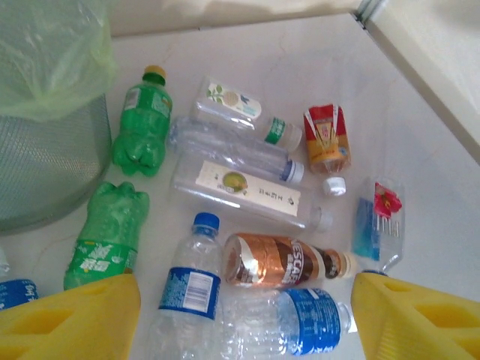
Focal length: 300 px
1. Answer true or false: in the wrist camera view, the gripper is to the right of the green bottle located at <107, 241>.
true
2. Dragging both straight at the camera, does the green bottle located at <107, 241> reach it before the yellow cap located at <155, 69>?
yes
